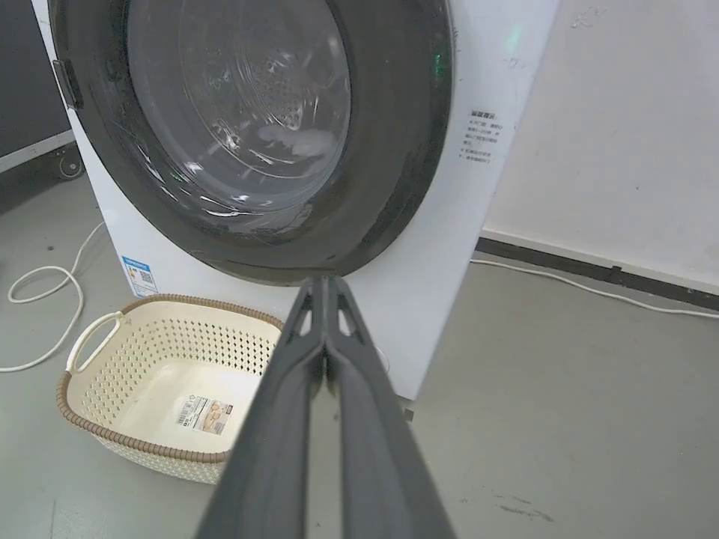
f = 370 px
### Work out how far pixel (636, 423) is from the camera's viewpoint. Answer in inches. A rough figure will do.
27 inches.

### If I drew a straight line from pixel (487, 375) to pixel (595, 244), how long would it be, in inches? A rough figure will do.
18 inches.

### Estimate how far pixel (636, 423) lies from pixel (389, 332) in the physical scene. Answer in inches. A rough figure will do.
19 inches.

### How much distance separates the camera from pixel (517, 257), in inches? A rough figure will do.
40 inches.

